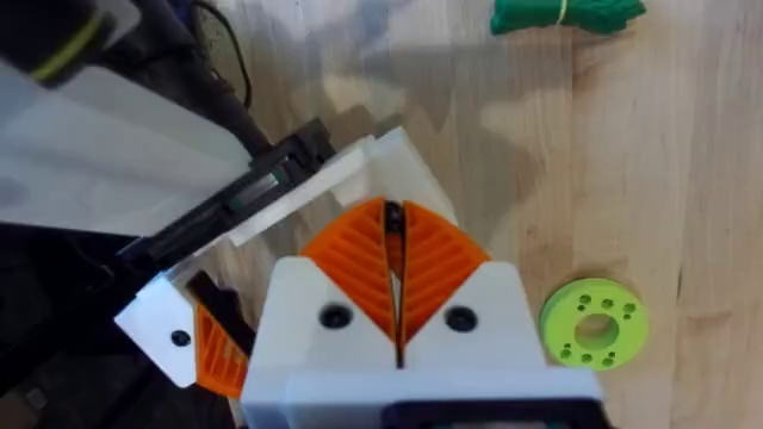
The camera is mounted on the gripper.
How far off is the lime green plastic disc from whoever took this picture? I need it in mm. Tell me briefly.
Depth: 396 mm.

